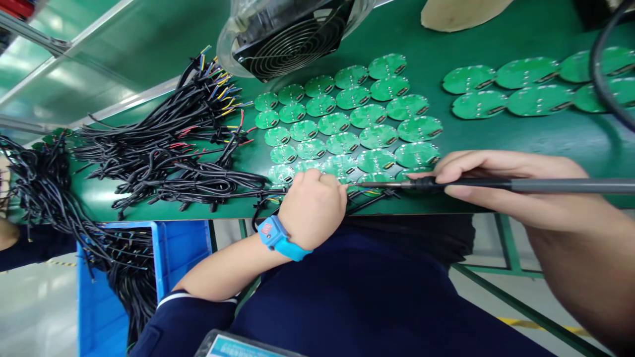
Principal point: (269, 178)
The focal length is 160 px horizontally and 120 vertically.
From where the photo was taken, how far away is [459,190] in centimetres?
13.5

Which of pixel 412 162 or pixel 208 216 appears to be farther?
pixel 208 216

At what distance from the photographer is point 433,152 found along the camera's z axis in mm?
193

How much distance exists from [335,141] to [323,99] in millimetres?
91

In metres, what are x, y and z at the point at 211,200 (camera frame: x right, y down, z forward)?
(-0.092, 0.046, 0.251)

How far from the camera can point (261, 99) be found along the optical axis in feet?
0.916

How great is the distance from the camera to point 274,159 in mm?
264

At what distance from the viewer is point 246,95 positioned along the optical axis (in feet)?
0.991

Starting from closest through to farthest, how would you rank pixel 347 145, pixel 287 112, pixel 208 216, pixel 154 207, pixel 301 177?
pixel 301 177, pixel 347 145, pixel 287 112, pixel 208 216, pixel 154 207

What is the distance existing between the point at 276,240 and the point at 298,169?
14.3 centimetres

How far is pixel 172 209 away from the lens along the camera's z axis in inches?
13.60

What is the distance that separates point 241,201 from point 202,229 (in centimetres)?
31.0

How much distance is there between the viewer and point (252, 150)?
28.4 centimetres

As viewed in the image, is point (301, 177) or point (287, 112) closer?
point (301, 177)

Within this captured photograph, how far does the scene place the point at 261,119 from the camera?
278mm

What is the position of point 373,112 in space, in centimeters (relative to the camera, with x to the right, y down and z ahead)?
(14.5, -12.2, 21.7)

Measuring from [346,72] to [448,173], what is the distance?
0.752 ft

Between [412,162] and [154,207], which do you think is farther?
[154,207]

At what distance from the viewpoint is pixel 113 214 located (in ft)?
1.252

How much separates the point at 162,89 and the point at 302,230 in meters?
0.504

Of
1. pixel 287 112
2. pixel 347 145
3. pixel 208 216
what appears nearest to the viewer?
pixel 347 145

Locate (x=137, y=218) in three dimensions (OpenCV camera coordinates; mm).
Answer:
(-330, 133, 394)

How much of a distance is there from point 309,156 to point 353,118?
92mm
